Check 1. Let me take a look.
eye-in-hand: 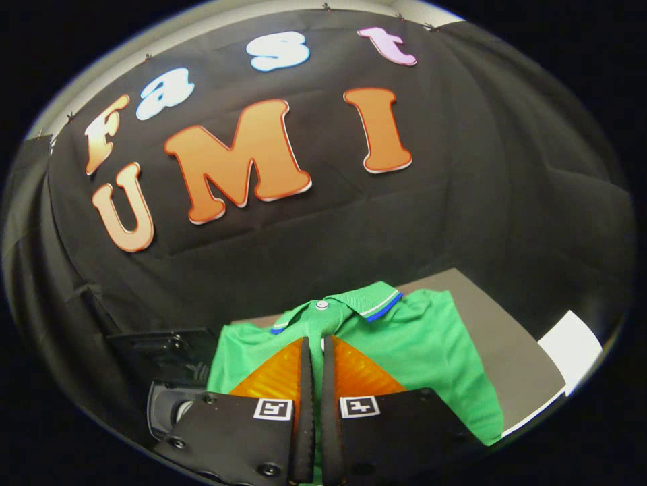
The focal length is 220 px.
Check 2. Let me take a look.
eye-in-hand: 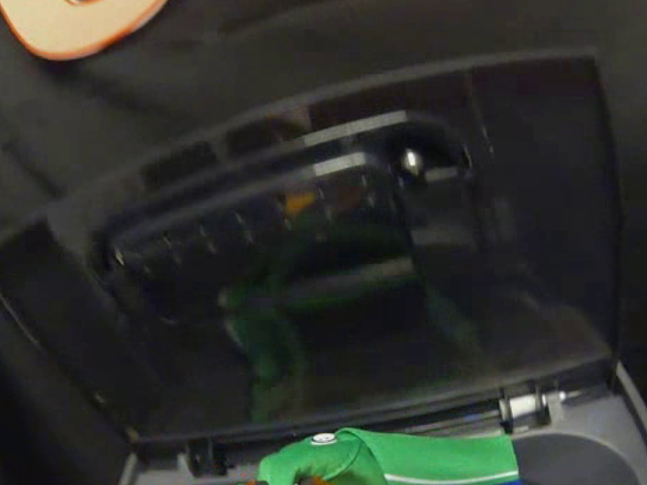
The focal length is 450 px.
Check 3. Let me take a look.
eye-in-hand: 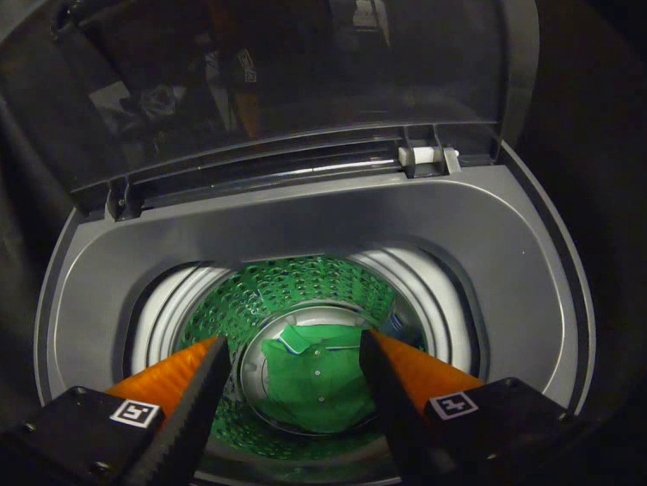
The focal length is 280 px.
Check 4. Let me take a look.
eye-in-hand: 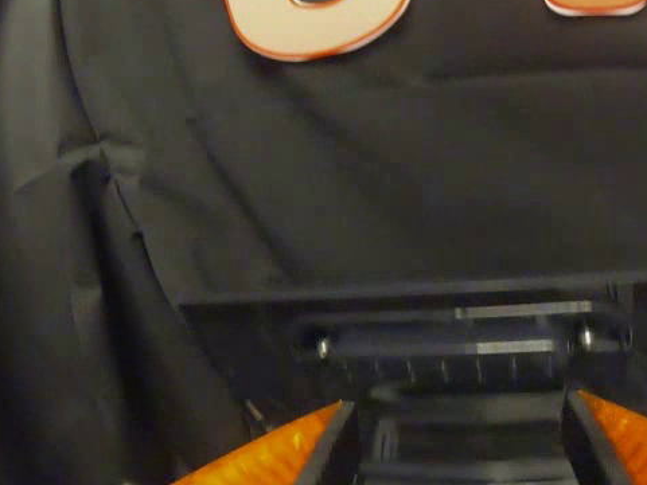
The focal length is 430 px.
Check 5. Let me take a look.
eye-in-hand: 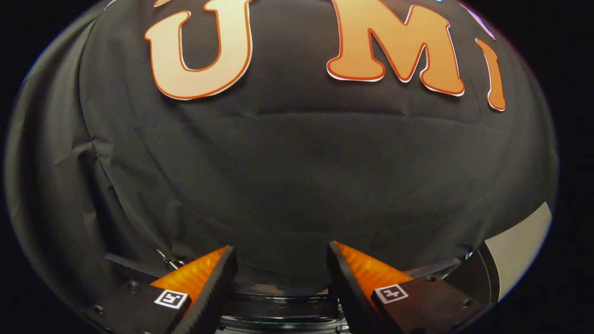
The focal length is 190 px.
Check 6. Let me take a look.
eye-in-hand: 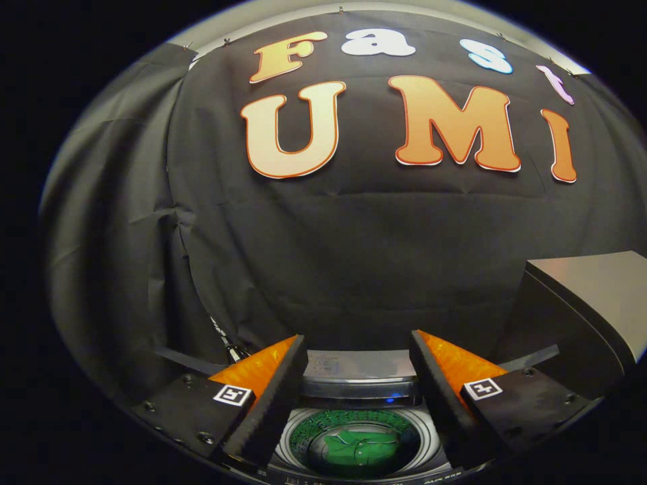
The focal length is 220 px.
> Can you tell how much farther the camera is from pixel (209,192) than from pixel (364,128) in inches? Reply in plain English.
Roughly 7.0 inches.
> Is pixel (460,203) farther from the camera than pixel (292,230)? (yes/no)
no
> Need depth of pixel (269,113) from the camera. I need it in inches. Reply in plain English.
Pixel (269,113) sits about 20.2 inches away.
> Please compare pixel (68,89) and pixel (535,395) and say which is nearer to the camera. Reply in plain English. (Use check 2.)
Pixel (535,395) is the nearer one.
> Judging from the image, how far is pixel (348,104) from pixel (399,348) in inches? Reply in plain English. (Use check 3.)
Around 6.5 inches.
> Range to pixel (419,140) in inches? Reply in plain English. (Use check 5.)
About 14.6 inches from the camera.
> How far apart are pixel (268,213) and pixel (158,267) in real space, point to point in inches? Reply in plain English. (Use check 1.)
roughly 19.2 inches
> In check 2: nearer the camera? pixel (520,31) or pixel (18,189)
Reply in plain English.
Pixel (520,31) is closer.
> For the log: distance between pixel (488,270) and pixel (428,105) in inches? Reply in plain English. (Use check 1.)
Around 31.3 inches.
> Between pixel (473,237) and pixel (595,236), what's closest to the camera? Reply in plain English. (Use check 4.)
Pixel (595,236), by the look of it.
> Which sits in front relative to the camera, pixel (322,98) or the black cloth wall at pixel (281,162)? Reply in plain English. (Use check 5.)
Pixel (322,98) is closer.
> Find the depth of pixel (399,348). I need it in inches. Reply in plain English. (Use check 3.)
Depth: 5.1 inches.
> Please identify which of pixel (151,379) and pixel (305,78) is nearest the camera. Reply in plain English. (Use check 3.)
Pretty sure it's pixel (151,379).
